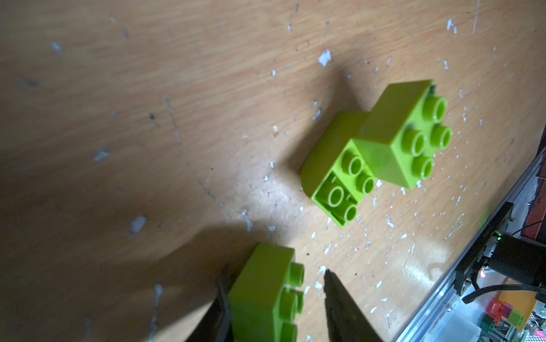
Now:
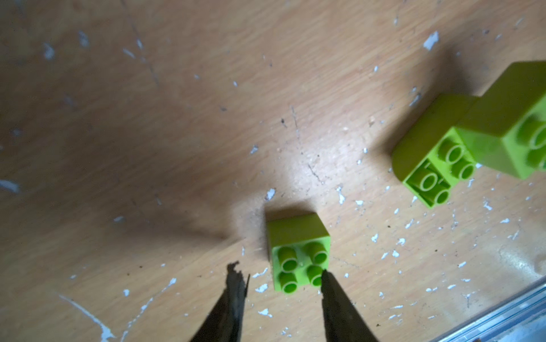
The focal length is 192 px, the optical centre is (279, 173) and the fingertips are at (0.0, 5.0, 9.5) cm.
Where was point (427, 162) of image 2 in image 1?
[332, 175]
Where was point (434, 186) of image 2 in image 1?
[341, 201]
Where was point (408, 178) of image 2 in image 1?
[316, 193]
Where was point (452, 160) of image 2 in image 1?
[354, 173]
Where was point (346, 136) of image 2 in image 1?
[247, 146]
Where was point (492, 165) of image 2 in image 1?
[387, 179]
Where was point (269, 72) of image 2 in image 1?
[124, 44]
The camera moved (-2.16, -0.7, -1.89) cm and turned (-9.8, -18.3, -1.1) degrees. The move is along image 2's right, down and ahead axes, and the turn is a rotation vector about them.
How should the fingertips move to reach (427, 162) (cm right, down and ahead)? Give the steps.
In image 1: (332, 175)
Lens distortion: small
With the camera's turn undone = (332, 175) rotated by (9.8, 18.3, 1.1) degrees = (409, 141)
Shift in y = 141 - 162 = -21 px
Pixels from centre = 141 - 173 = -32 px
Depth = (focal length * move down - pixels from centre * move ahead) / shift = (192 * (-0.7) - (-32) * (-1.89)) / (-21) = (-134.4 - 60.48) / (-21) = -194.88 / (-21) = 9.3 cm
Right of the camera = (x - centre x) * depth / focal length = (427 - 279) * 9.3 / 192 = 7.2 cm
Down from the camera = (y - centre y) * depth / focal length = (162 - 173) * 9.3 / 192 = -0.5 cm
From the fingertips = (right, down, depth) - fingertips = (7.2, -0.5, 9.3) - (0.0, 5.0, 9.5) = (7.2, -5.5, -0.2) cm
Between the fingers? no
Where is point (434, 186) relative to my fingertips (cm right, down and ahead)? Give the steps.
In image 1: (341, 201)
Lens distortion: small
With the camera's turn undone = (341, 201) rotated by (9.8, 18.3, 1.1) degrees = (418, 172)
Shift in x = 418 - 434 = -16 px
Pixels from centre = 418 - 279 = 139 px
Depth = (focal length * move right - pixels from centre * move ahead) / shift = (192 * (-2.16) - 139 * (-1.89)) / (-16) = (-414.72 - (-262.71)) / (-16) = -152.01 / (-16) = 9.5 cm
Right of the camera = (x - centre x) * depth / focal length = (434 - 279) * 9.5 / 192 = 7.7 cm
Down from the camera = (y - centre y) * depth / focal length = (186 - 173) * 9.5 / 192 = 0.6 cm
From the fingertips = (right, down, depth) - fingertips = (7.7, 0.6, 9.5) - (0.0, 5.0, 9.5) = (7.7, -4.4, 0.0) cm
Between the fingers? no
